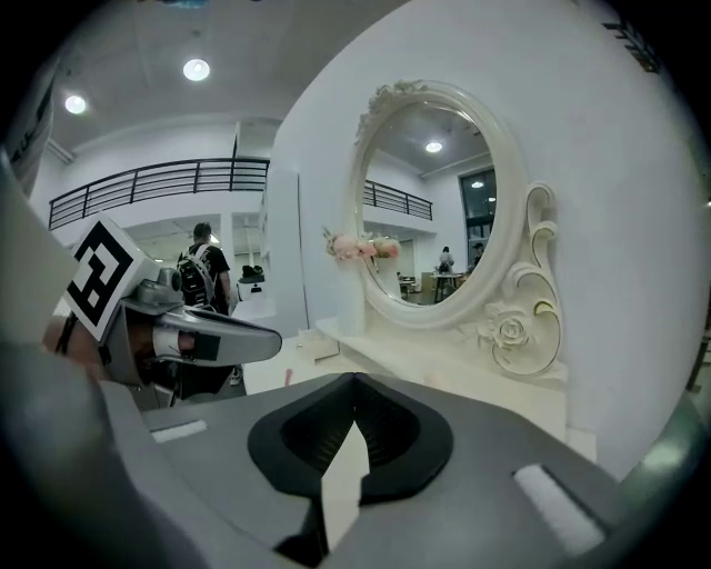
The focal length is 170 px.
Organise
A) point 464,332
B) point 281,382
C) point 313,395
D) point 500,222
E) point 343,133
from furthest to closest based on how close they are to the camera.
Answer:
point 343,133 → point 281,382 → point 464,332 → point 500,222 → point 313,395

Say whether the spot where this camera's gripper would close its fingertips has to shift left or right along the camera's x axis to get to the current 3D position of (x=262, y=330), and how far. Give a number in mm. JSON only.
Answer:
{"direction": "left", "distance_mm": 77}

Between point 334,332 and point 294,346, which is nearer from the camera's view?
point 334,332

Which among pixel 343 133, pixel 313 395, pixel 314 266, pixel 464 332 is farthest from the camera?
pixel 314 266

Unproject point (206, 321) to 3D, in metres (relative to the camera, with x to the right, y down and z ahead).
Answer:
(-0.116, 0.027, 0.103)

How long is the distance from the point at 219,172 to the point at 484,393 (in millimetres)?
4861

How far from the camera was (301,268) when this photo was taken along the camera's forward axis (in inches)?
51.05

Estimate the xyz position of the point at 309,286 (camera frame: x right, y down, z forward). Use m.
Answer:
(-0.339, -0.004, 1.214)

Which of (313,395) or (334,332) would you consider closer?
(313,395)

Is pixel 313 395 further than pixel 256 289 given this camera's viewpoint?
No

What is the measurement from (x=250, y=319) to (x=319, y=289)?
0.631 meters

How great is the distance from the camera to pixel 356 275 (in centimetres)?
50.0

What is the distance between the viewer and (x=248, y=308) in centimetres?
153.3

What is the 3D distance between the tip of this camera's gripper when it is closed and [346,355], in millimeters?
482

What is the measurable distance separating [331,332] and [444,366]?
1.171 feet

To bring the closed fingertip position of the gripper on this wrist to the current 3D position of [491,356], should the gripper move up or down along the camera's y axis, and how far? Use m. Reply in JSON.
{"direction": "down", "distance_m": 0.075}

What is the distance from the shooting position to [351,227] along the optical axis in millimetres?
596

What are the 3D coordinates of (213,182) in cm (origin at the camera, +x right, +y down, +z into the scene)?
(-300.4, -221.2, 258.7)

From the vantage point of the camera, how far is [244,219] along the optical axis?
3.187m

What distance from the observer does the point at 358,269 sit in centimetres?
50.4

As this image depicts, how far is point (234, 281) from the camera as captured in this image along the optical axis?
288.5 centimetres

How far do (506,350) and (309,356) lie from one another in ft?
1.697

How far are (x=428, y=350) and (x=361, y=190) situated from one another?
0.568m

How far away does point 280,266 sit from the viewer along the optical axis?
1221 millimetres

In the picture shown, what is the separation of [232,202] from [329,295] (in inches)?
135.95

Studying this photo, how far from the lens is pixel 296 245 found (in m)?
1.259

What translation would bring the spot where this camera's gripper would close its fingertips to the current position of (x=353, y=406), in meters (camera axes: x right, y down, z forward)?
(0.006, 0.027, -0.008)
